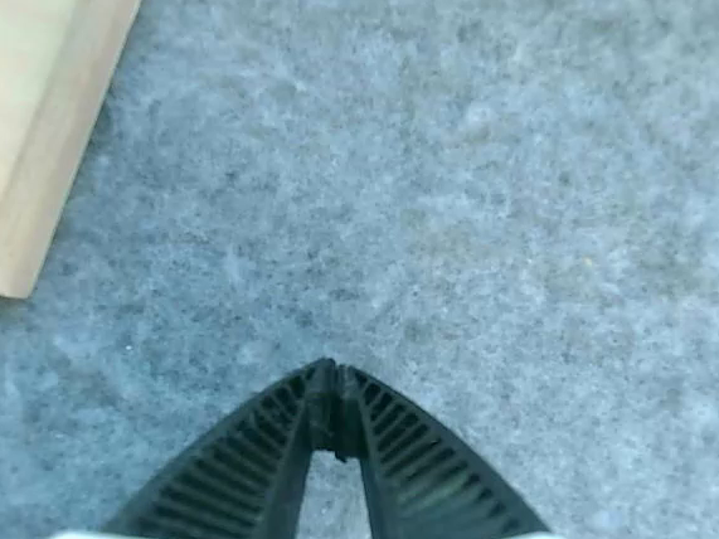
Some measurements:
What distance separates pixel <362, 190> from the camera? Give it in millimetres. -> About 143 millimetres.
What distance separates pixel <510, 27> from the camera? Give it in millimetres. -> About 150 millimetres.
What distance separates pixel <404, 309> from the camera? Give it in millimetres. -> About 138 millimetres.
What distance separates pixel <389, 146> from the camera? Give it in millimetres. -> About 144 millimetres.
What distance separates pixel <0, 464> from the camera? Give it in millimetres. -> About 133 millimetres.
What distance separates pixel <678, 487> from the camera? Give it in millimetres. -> About 132 millimetres.
